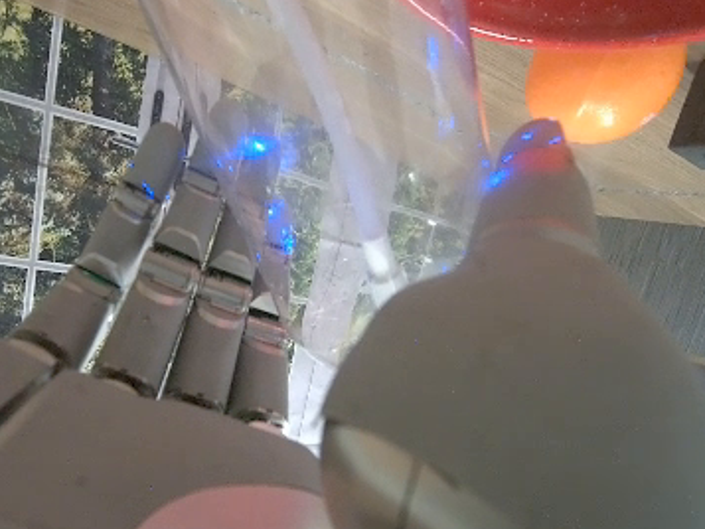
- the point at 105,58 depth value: 21.7in
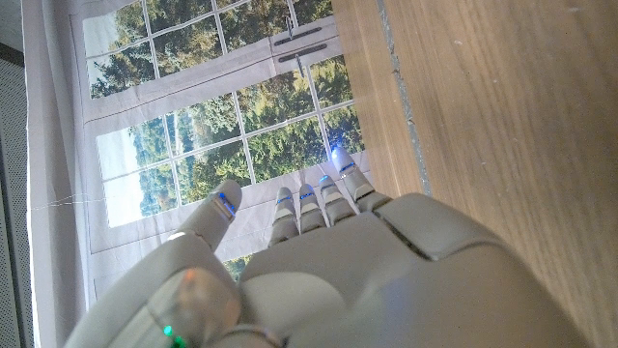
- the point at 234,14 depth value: 22.6in
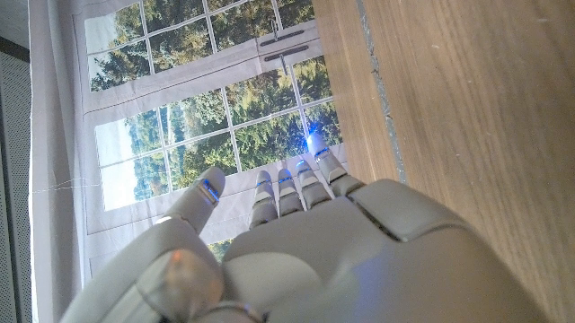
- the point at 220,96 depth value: 22.1in
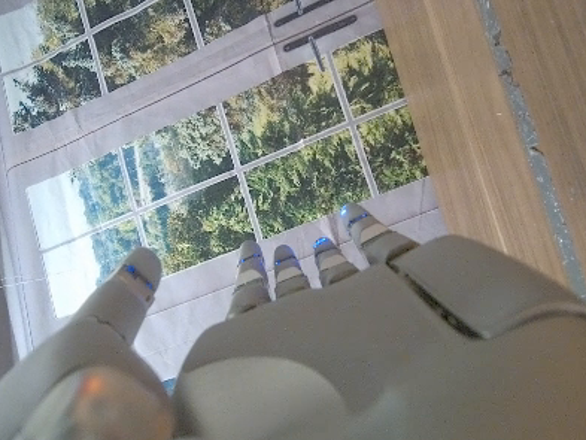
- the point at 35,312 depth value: 22.9in
